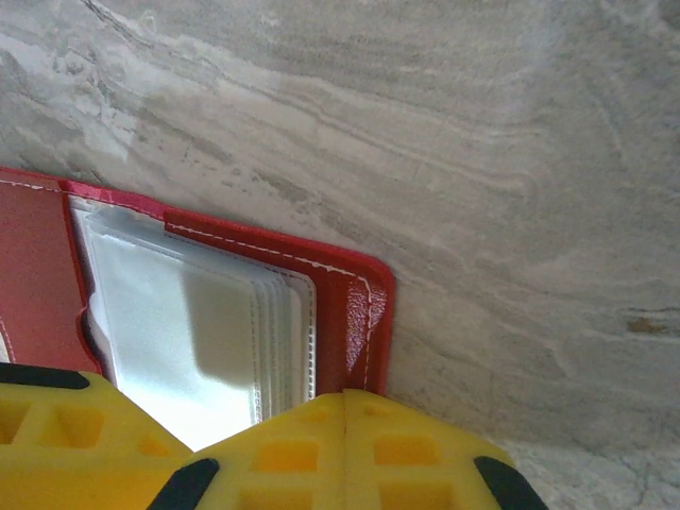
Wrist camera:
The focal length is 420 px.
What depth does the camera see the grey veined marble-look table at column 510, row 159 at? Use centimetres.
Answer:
Close to 6.2 centimetres.
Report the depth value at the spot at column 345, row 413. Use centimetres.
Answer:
Roughly 7.9 centimetres.
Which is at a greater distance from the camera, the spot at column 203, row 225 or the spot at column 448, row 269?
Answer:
Probably the spot at column 203, row 225.
